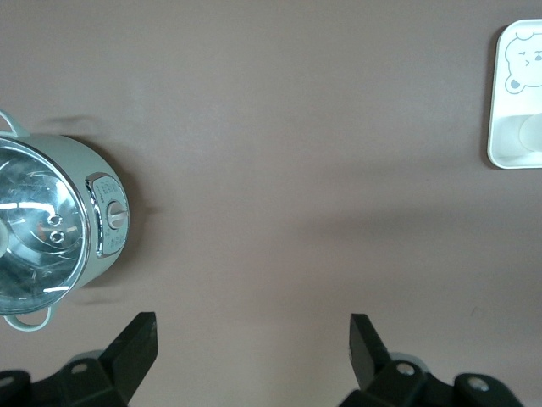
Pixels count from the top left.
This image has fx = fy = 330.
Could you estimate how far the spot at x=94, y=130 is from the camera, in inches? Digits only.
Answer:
21.0
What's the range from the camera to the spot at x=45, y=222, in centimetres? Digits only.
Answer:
49.7
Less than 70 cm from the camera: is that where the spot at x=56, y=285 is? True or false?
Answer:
true
